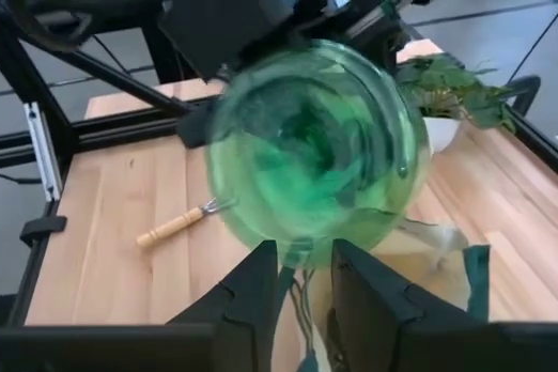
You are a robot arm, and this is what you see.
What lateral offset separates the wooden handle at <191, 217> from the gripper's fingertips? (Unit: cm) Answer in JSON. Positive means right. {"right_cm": -12.4}
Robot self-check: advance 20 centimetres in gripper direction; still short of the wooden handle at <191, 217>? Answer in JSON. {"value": true}
